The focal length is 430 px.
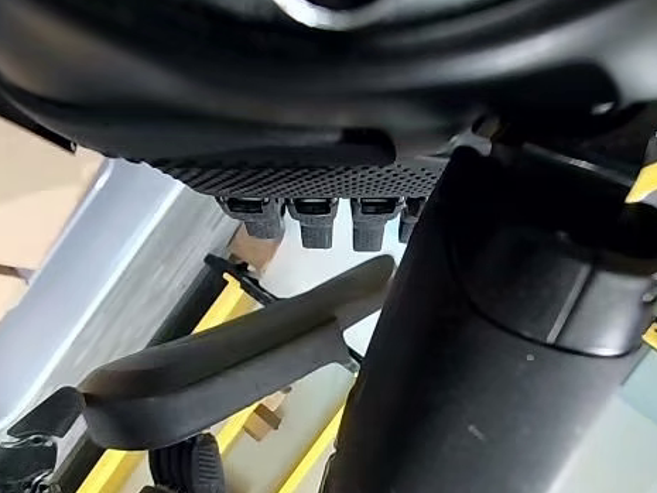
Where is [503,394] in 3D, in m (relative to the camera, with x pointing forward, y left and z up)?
(0.057, -0.024, -0.021)

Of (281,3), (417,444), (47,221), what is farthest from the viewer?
(47,221)

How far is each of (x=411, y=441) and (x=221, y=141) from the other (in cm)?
5.4

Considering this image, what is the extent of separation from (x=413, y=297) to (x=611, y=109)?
0.034 m

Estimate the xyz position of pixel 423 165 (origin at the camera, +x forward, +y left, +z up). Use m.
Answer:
(0.089, -0.020, 0.017)

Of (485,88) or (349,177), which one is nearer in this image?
(485,88)

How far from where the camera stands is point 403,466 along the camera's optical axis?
6.9 cm

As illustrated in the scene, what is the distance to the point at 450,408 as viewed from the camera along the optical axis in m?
0.061

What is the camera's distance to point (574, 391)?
0.054m

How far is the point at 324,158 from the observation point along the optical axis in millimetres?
72

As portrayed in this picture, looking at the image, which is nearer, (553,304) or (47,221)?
(553,304)

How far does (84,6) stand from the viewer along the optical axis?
0.046 metres

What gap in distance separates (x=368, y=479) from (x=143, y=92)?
0.241 ft

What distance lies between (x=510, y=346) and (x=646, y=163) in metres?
0.027

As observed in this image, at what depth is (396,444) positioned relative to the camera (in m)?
0.068

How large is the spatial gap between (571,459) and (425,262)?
0.119ft

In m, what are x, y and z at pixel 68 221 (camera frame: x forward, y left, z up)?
(0.572, 0.329, 0.030)

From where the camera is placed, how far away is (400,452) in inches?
2.68

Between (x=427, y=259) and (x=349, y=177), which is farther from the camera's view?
(x=349, y=177)

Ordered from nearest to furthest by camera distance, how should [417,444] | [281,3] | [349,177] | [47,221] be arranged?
[281,3], [417,444], [349,177], [47,221]

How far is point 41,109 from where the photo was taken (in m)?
0.069

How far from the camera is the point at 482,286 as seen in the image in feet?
0.184
